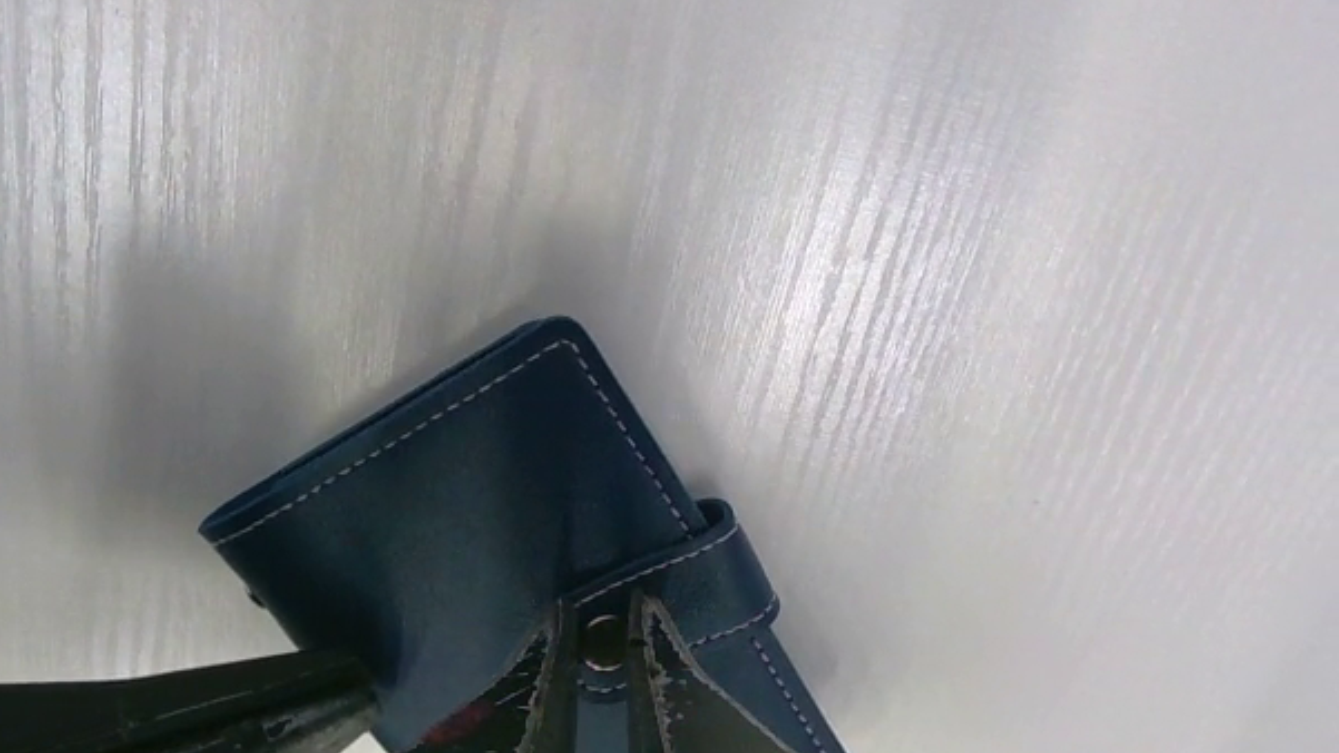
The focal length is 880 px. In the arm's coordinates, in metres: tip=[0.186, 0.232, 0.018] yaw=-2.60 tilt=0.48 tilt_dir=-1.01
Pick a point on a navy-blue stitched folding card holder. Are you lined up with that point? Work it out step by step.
Navy-blue stitched folding card holder: at (509, 491)
Spot straight below the gripper: (605, 587)
Gap right in the picture ≈ -0.016 m
Gap up in the picture ≈ 0.022 m
Picture right, in the arm's axes = (cos(yaw), sin(yaw)) = (cos(-2.60), sin(-2.60)) = (-0.857, -0.516)
Picture up, in the arm's axes = (-sin(yaw), cos(yaw)) = (0.516, -0.857)
Move = gap right · picture right + gap up · picture up = -0.016 · (-0.857, -0.516) + 0.022 · (0.516, -0.857) = (0.025, -0.011) m
Target = tip + move = (0.186, 0.232) + (0.025, -0.011) = (0.211, 0.221) m
Distance to move = √(0.025² + (-0.011)²) = 0.027 m
Lined up (within 0.02 m)? 0.027 ≥ 0.02, so no
